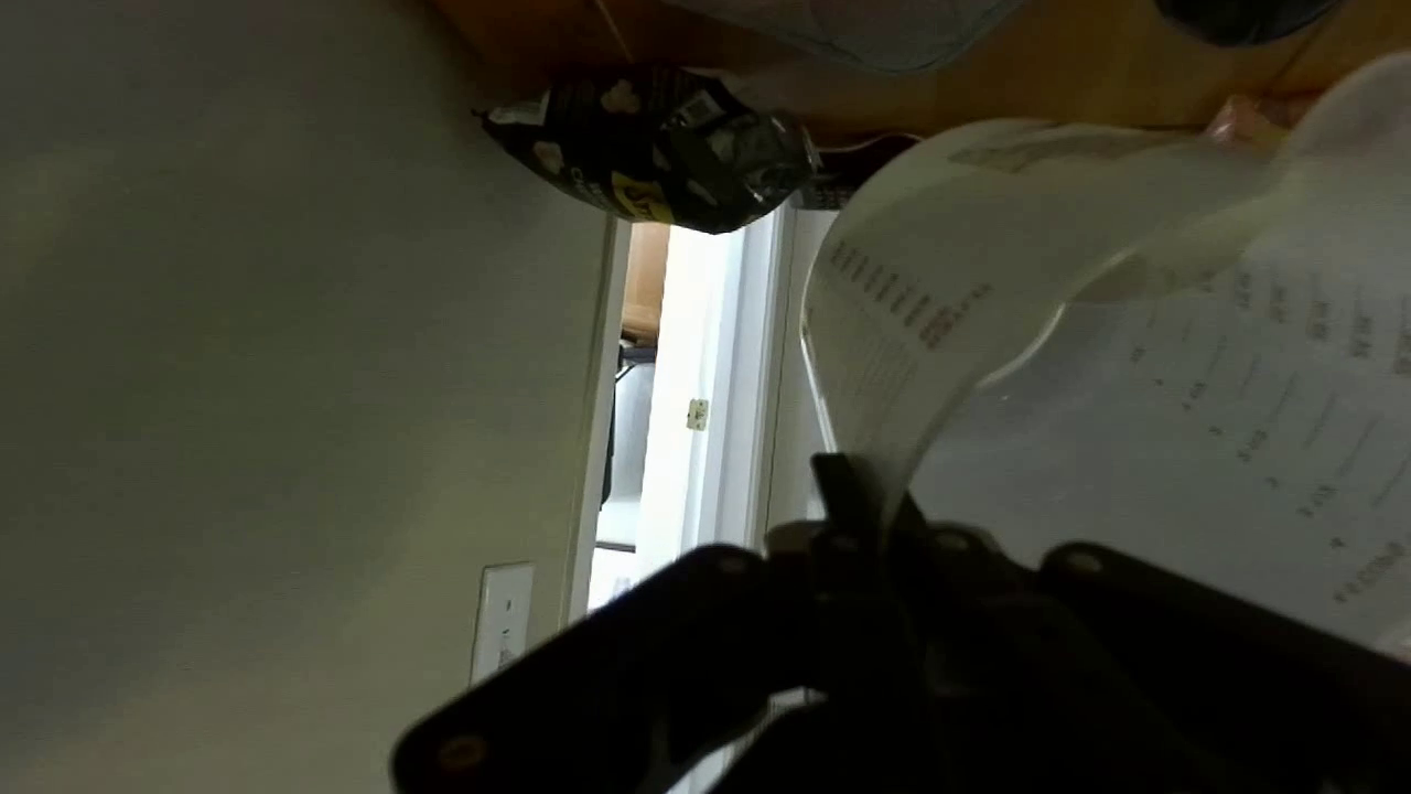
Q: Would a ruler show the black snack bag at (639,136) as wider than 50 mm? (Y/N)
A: Y
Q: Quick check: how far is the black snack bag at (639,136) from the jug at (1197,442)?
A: 29 cm
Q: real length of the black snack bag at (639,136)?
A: 16 cm
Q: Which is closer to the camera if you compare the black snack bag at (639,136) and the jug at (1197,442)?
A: the jug
